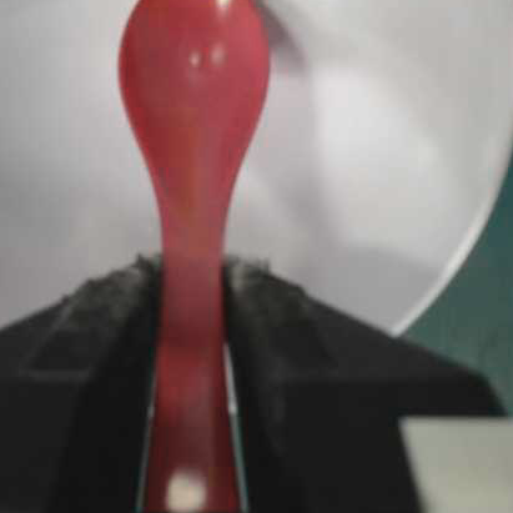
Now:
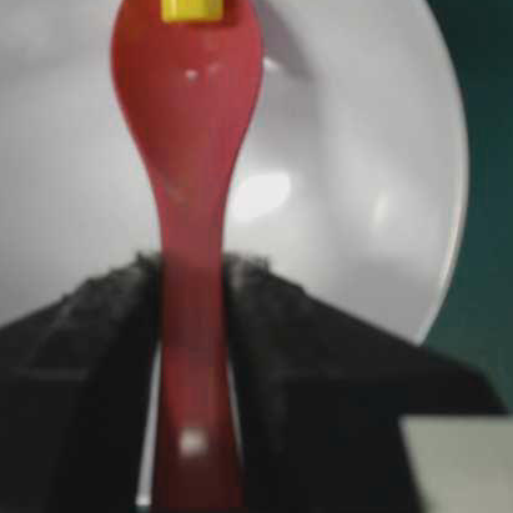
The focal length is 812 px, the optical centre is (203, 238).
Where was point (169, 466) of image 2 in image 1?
moved
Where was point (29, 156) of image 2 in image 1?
[58, 42]
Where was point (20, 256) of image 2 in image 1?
[43, 147]
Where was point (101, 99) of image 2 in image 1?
out of view
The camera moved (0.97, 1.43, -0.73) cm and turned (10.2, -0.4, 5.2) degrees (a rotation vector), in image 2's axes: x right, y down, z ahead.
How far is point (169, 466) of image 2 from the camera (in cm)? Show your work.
Match in image 1: it moved, so can't triangulate
Depth ≈ 15.2 cm
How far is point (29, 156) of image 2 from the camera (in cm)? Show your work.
Match in image 1: (58, 42)
Lens distortion: small
Without the rotation = (58, 42) rotated by (-10.2, 0.4, -5.2) degrees = (57, 203)
Disparity in y = 203 - 156 = 47 px
Pixels from centre = 203 - 238 = -35 px
Depth = (focal length · move down - pixels from centre · move ahead) / disparity = (812 · 1.43 - (-35) · (-0.73)) / 47 = (1161.16 - 25.55) / 47 = 1135.61 / 47 = 24.2 cm
